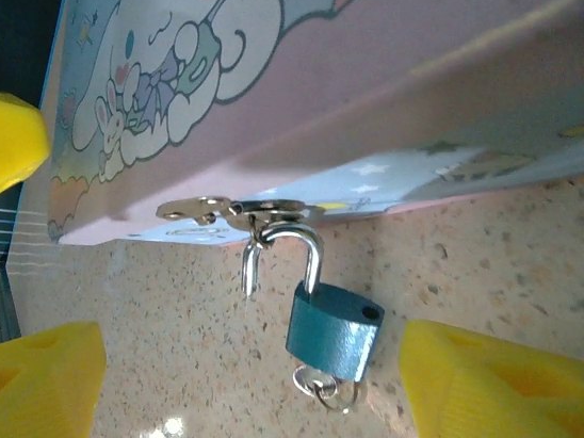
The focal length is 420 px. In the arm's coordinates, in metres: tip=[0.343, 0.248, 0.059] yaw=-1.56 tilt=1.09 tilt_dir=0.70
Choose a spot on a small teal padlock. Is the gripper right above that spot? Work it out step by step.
Small teal padlock: at (334, 331)
Going straight down, the gripper lands at: (332, 336)
Error right in the picture ~ 0.000 m
Error up in the picture ~ 0.001 m
Picture right, in the arm's axes = (cos(yaw), sin(yaw)) = (cos(-1.56), sin(-1.56)) = (0.011, -1.000)
Picture up, in the arm's axes = (-sin(yaw), cos(yaw)) = (1.000, 0.011)
Move = error right * picture right + error up * picture up = 0.000 * (0.011, -1.000) + 0.001 * (1.000, 0.011) = (0.001, 0.000) m
New position = tip + move = (0.343, 0.248) + (0.001, 0.000) = (0.344, 0.248) m
Distance to move = sqrt(0.001**2 + 0.000**2) = 0.001 m
Lined up (within 0.02 m)? 0.001 < 0.02, so yes
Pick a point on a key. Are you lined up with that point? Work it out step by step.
Key: at (323, 388)
Going straight down, the gripper lands at: (332, 336)
Error right in the picture ~ -0.023 m
Error up in the picture ~ -0.018 m
Picture right, in the arm's axes = (cos(yaw), sin(yaw)) = (cos(-1.56), sin(-1.56)) = (0.011, -1.000)
Picture up, in the arm's axes = (-sin(yaw), cos(yaw)) = (1.000, 0.011)
Move = error right * picture right + error up * picture up = -0.023 * (0.011, -1.000) + (-0.018) * (1.000, 0.011) = (-0.018, 0.023) m
New position = tip + move = (0.343, 0.248) + (-0.018, 0.023) = (0.325, 0.271) m
Distance to move = sqrt((-0.018)**2 + 0.023**2) = 0.029 m
Lined up (within 0.02 m)? 0.029 >= 0.02, so no
